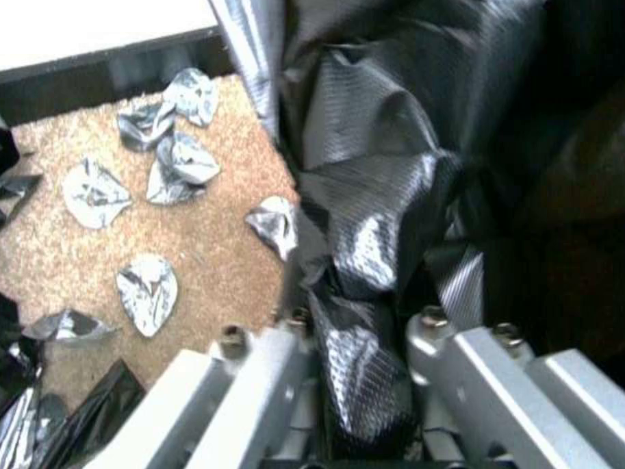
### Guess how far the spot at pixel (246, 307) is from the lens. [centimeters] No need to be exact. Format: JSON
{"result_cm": 34}

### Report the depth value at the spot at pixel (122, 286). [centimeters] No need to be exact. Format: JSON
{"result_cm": 33}

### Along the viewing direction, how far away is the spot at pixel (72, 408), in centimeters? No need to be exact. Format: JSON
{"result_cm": 29}

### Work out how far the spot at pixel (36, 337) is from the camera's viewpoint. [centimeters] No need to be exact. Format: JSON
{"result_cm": 30}

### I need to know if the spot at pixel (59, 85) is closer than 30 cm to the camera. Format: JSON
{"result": false}

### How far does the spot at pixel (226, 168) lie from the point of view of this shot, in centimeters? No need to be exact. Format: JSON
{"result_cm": 38}

